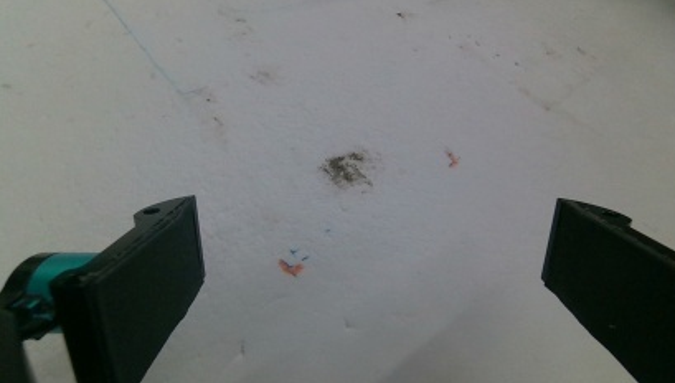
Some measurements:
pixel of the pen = Not in view
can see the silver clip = No
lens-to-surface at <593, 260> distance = 0.080m
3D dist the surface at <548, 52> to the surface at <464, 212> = 0.190m
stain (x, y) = <345, 167>
